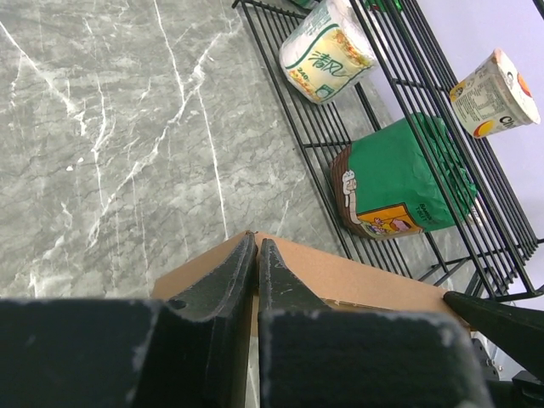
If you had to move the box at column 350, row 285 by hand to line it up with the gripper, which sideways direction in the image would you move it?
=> left
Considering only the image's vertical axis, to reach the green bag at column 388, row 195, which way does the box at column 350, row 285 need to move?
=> up
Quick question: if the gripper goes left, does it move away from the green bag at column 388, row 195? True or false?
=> true
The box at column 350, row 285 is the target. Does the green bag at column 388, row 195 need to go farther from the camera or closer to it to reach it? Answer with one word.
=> closer
